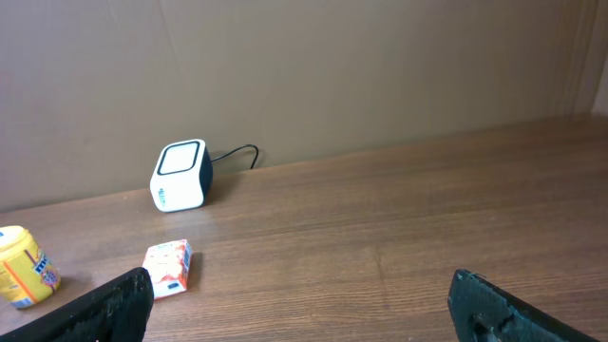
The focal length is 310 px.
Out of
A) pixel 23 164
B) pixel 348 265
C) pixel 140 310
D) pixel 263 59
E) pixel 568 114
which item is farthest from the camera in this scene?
pixel 23 164

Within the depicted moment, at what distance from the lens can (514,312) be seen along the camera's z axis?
0.067 meters

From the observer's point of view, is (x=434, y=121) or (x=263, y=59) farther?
(x=434, y=121)

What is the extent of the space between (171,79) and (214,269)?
38.0 cm

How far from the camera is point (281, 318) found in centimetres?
30.4

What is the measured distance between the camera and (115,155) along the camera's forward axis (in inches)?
25.71

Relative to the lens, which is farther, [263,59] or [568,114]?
[568,114]

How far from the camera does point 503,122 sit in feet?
2.003

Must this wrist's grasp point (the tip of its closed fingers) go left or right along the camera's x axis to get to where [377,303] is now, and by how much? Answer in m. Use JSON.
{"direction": "right", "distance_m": 0.075}

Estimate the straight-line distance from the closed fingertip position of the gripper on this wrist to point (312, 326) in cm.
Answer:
22.6

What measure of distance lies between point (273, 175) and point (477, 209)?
0.353m

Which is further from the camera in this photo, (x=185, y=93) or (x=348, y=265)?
(x=185, y=93)

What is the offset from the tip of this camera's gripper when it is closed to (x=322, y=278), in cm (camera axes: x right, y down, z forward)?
(2.4, 8.6, 24.7)

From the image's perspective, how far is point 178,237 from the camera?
1.538ft

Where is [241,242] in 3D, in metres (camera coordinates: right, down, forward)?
(-0.082, 0.101, 0.426)

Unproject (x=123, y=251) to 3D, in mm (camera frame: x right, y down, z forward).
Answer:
(-267, 123, 462)

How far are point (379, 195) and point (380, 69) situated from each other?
0.246 metres

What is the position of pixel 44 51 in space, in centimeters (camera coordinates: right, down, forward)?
(-47.2, -21.7, 56.1)

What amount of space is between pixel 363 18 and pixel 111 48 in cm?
45.7

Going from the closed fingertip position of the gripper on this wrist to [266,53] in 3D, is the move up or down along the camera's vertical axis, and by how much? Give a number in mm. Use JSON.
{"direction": "up", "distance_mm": 246}

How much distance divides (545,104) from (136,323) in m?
0.747

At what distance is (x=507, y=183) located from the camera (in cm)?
43.5

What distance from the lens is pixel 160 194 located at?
20.76 inches

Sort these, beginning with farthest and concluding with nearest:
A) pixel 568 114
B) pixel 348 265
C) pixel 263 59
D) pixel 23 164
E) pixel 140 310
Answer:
pixel 23 164 > pixel 568 114 > pixel 263 59 > pixel 348 265 > pixel 140 310

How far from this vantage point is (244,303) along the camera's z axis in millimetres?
330

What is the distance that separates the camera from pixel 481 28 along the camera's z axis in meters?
0.535

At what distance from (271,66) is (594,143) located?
550 mm
